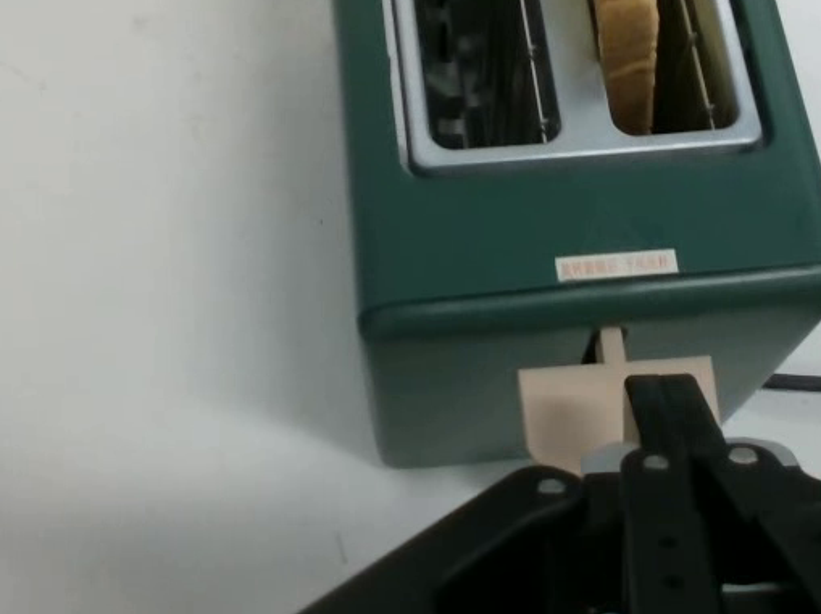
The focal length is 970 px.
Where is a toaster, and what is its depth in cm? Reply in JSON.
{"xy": [520, 224], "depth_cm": 24.1}
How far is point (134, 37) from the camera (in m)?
0.44
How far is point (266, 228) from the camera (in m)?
0.41
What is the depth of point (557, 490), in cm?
14.3
